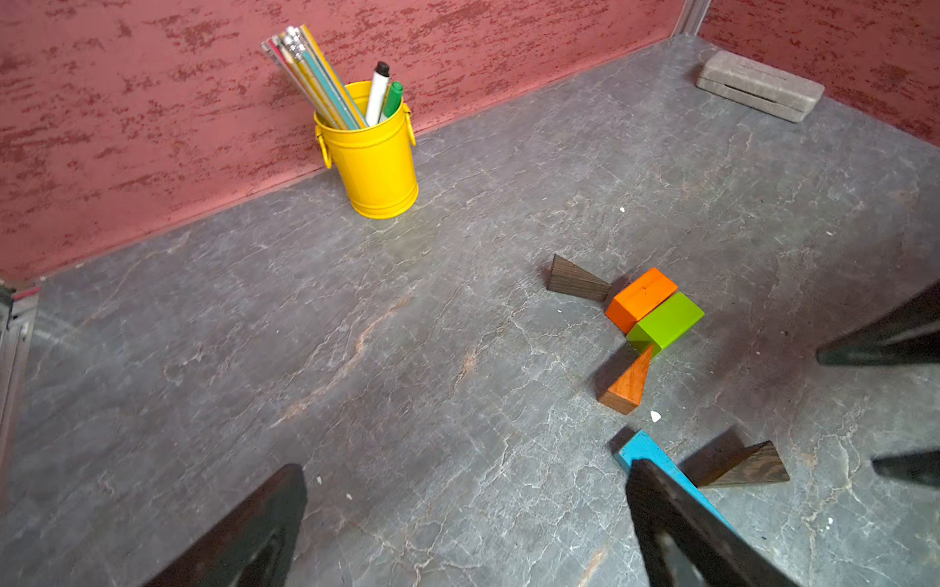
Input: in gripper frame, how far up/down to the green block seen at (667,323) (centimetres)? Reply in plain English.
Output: The gripper's vertical error to the green block seen at (667,323), expressed in its own frame, is 7.3 centimetres down.
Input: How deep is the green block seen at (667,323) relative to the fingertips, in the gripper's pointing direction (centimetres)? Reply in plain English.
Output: The axial distance from the jaws to the green block seen at (667,323) is 19.6 centimetres.
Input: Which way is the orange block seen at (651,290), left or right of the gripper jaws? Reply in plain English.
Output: To center on the orange block seen at (651,290), the arm must translate right.
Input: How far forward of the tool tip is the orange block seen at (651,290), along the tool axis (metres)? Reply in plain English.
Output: Projected onto the approach axis, the distance from the fingertips to the orange block seen at (651,290) comes to 0.225 metres.
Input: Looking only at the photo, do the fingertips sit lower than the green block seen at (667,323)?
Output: Yes.
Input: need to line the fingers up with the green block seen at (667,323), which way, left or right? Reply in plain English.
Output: The lateral correction needed for the green block seen at (667,323) is to the right.
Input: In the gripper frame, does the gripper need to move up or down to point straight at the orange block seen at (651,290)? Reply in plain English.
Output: In the tool frame, the vertical direction toward the orange block seen at (651,290) is down.
